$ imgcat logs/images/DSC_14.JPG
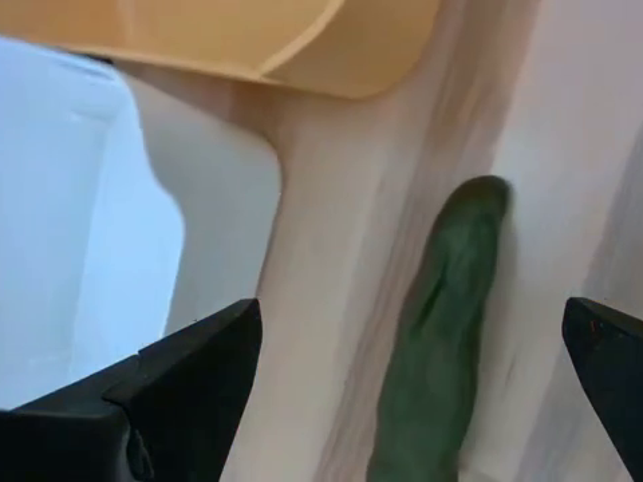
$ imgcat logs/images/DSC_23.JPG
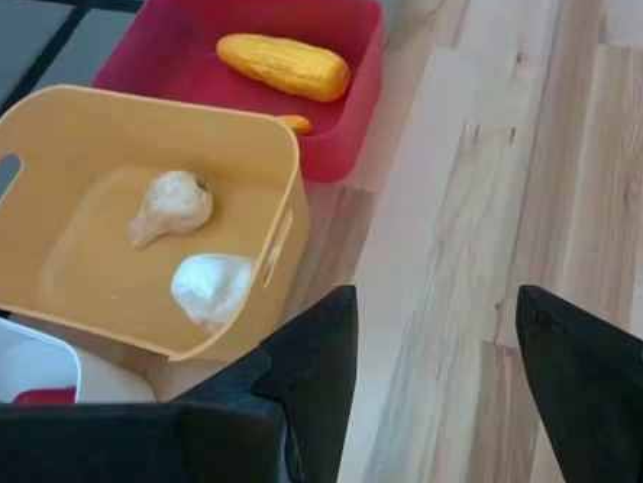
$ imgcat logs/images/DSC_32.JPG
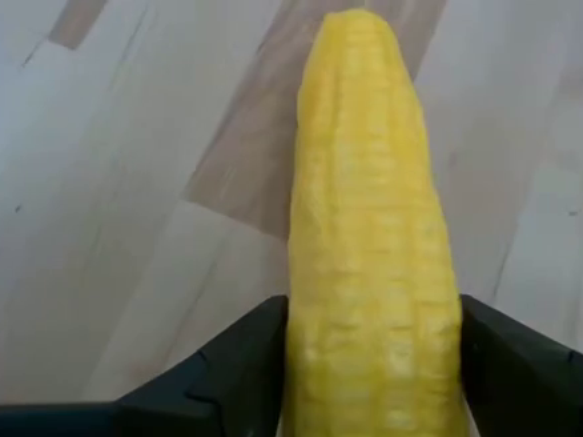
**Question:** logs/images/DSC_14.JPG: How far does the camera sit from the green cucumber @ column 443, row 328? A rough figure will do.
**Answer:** 144 mm

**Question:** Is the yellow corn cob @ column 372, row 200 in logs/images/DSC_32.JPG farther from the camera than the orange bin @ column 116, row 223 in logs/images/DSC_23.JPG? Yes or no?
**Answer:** No

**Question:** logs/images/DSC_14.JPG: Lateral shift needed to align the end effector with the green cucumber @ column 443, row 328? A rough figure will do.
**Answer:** 13 mm to the right

